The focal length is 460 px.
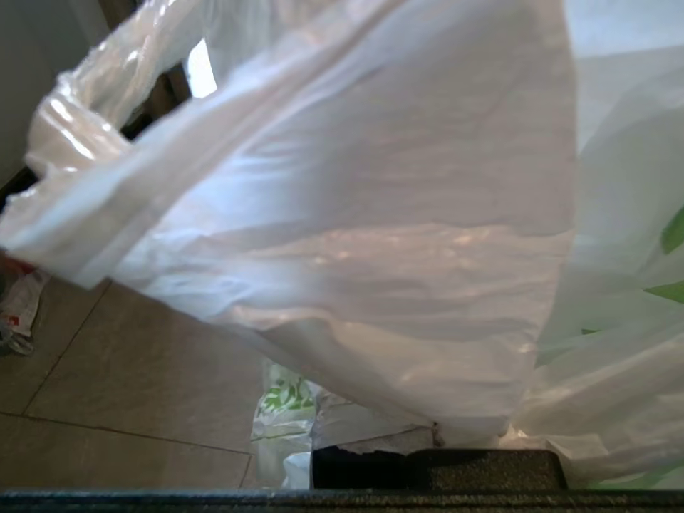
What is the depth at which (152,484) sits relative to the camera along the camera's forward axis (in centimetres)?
71.4

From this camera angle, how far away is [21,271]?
943 millimetres

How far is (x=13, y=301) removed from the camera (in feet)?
2.91

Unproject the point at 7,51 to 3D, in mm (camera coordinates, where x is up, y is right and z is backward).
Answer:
(476, -774, -1120)

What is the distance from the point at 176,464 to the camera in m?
0.73

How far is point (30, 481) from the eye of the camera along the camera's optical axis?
73.2cm

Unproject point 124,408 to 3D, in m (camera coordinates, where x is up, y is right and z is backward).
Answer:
(-0.256, -0.365, -0.799)

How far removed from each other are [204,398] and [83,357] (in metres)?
0.25

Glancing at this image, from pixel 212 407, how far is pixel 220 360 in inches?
3.53

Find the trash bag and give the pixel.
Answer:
[370, 236]

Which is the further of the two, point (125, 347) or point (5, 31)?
point (5, 31)

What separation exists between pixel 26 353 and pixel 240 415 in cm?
43.8

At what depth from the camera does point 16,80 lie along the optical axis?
1149 millimetres

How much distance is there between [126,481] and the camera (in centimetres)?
72.0

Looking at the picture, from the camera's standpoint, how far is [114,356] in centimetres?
87.1

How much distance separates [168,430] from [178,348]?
15.6 cm
